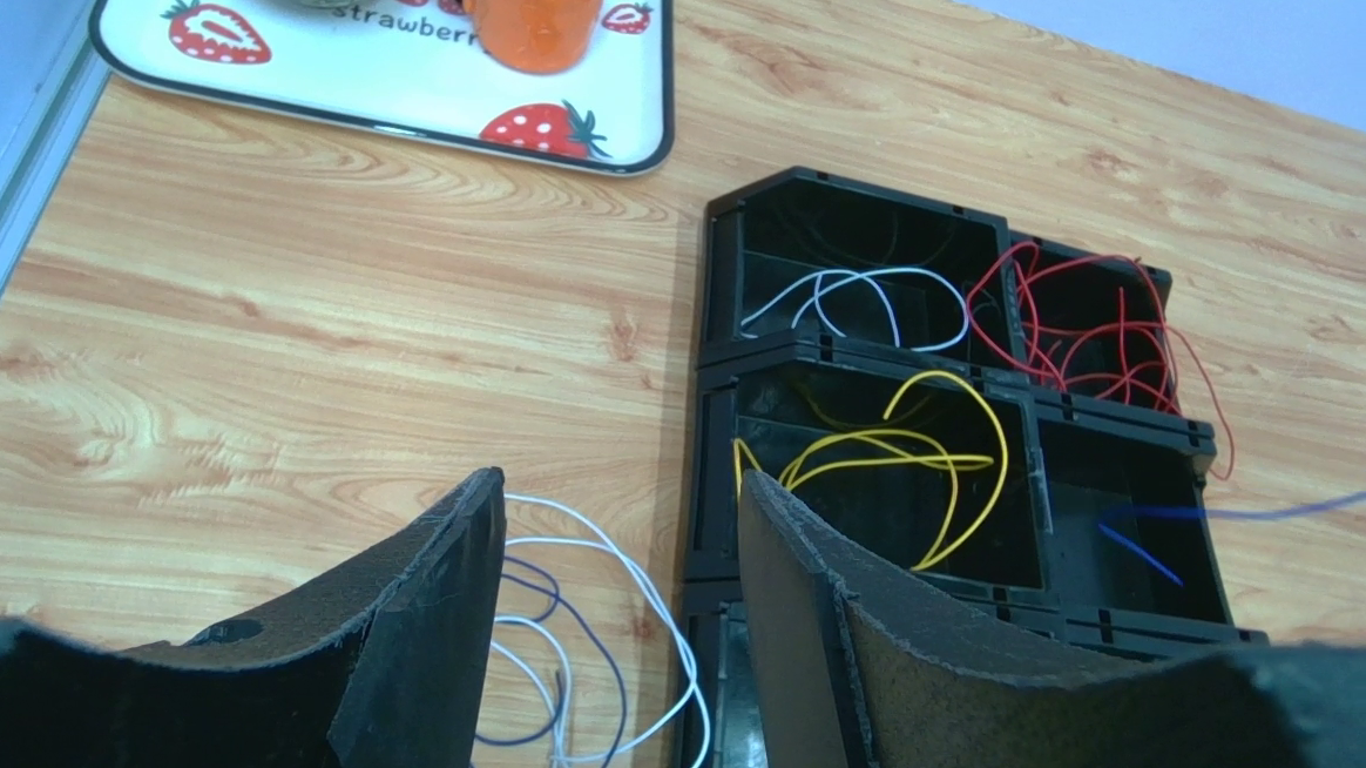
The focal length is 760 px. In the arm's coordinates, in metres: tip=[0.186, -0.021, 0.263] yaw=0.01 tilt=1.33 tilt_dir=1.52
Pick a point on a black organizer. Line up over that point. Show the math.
Black organizer: pixel (799, 383)
Where the gripper would land: (493, 649)
Gap right in the picture ≈ 0.149 m
Gap up in the picture ≈ 0.139 m
Picture right, in the arm's axes = (cos(yaw), sin(yaw)) = (cos(0.01), sin(0.01)) = (1.000, 0.010)
Picture up, in the arm's axes = (-sin(yaw), cos(yaw)) = (-0.010, 1.000)
Move = gap right × picture right + gap up × picture up = 0.149 × (1.000, 0.010) + 0.139 × (-0.010, 1.000) = (0.148, 0.140) m
Goal = tip + move = (0.186, -0.021) + (0.148, 0.140) = (0.334, 0.119) m
Length of the move = √(0.148² + 0.140²) = 0.204 m
Lined up before the move (within 0.02 m)? 0.204 ≥ 0.02, so no
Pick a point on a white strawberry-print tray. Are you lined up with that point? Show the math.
White strawberry-print tray: pixel (377, 66)
Where the gripper would land: (493, 649)
Gap right in the picture ≈ -0.106 m
Gap up in the picture ≈ 0.354 m
Picture right, in the arm's axes = (cos(yaw), sin(yaw)) = (cos(0.01), sin(0.01)) = (1.000, 0.010)
Picture up, in the arm's axes = (-sin(yaw), cos(yaw)) = (-0.010, 1.000)
Move = gap right × picture right + gap up × picture up = -0.106 × (1.000, 0.010) + 0.354 × (-0.010, 1.000) = (-0.110, 0.353) m
Goal = tip + move = (0.186, -0.021) + (-0.110, 0.353) = (0.076, 0.332) m
Length of the move = √((-0.110)² + 0.353²) = 0.370 m
Lined up (within 0.02 m)? 0.370 ≥ 0.02, so no
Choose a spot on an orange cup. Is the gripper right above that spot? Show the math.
Orange cup: pixel (534, 4)
Where the gripper would land: (493, 649)
Gap right in the picture ≈ -0.013 m, after correcting for the viewing angle (in raw pixels, the point is right of the landing spot)
Gap up in the picture ≈ 0.370 m
Picture right, in the arm's axes = (cos(yaw), sin(yaw)) = (cos(0.01), sin(0.01)) = (1.000, 0.010)
Picture up, in the arm's axes = (-sin(yaw), cos(yaw)) = (-0.010, 1.000)
Move = gap right × picture right + gap up × picture up = -0.013 × (1.000, 0.010) + 0.370 × (-0.010, 1.000) = (-0.017, 0.370) m
Goal = tip + move = (0.186, -0.021) + (-0.017, 0.370) = (0.169, 0.349) m
Length of the move = √((-0.017)² + 0.370²) = 0.370 m
Lined up (within 0.02 m)? 0.370 ≥ 0.02, so no
